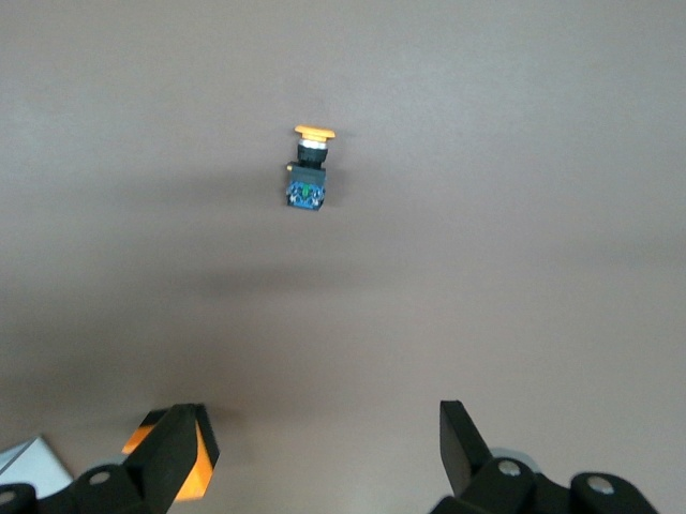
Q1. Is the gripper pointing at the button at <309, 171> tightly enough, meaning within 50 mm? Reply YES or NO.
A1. NO

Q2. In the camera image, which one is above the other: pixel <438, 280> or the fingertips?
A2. pixel <438, 280>

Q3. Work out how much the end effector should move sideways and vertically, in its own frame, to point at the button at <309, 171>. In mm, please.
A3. 22 mm left and 115 mm up

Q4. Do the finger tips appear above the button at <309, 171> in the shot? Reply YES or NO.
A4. NO

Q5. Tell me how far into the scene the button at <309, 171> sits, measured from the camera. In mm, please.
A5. 402 mm

